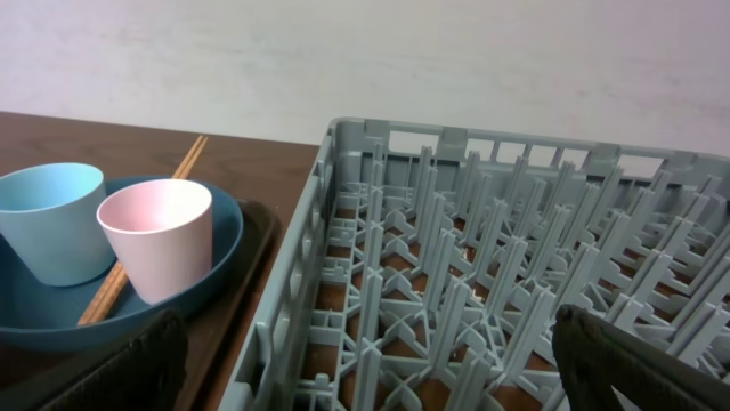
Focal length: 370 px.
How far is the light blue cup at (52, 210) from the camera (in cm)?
30.9
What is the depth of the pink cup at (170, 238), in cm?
30.1
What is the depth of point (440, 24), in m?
0.519
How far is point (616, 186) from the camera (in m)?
0.448
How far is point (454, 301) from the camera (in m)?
0.234
